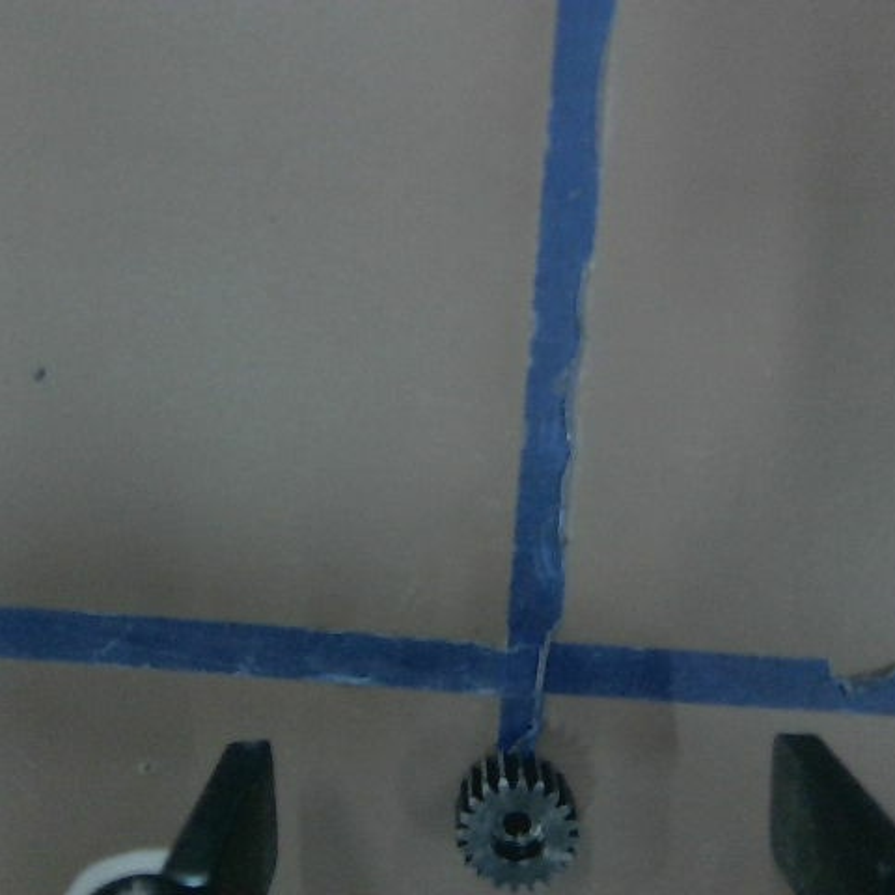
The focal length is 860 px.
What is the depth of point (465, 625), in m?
0.160
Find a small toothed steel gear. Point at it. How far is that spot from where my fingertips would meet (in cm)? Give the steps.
Where the fingertips would meet: pixel (517, 761), depth ≈ 16.0 cm
Small toothed steel gear: pixel (517, 819), depth ≈ 15.6 cm
Forward = object depth − fingertip depth = 15.6 − 16.0 = -0.4 cm
Right of the fingertips ≈ 0.0 cm
Down from the fingertips ≈ 0.9 cm
Distance = √(forward² + right² + down²) = √((-0.4)² + 0.0² + 0.9²) = 1.0 cm
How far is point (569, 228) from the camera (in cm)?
15.2
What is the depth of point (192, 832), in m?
0.117
